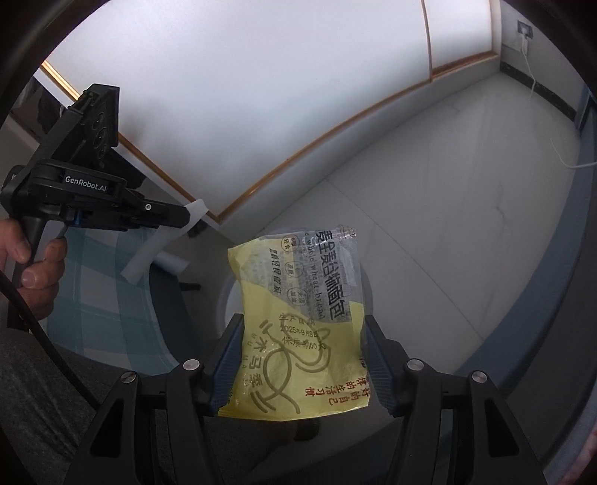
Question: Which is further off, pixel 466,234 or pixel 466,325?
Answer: pixel 466,234

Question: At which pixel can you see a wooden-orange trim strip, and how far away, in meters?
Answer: 312,146, 0.484 m

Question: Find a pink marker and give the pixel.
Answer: not in this picture

